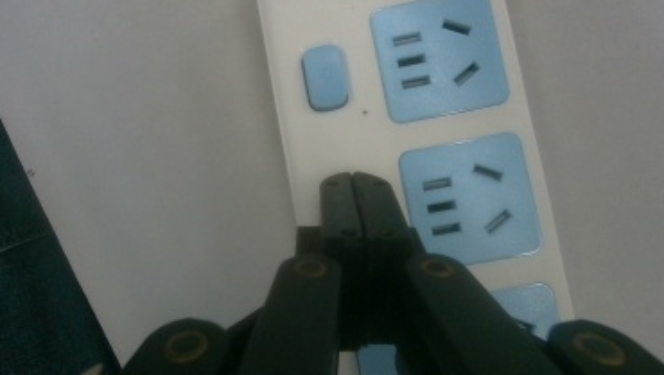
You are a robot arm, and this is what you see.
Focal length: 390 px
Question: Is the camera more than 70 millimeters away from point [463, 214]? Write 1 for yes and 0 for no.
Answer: 1

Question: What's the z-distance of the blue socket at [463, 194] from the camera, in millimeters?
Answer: 108 millimeters

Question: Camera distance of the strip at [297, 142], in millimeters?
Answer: 111 millimeters

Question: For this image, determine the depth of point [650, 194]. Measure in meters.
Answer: 0.136 meters

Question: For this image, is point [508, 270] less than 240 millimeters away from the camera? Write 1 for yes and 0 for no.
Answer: 1

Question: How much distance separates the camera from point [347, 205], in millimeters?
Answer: 82 millimeters

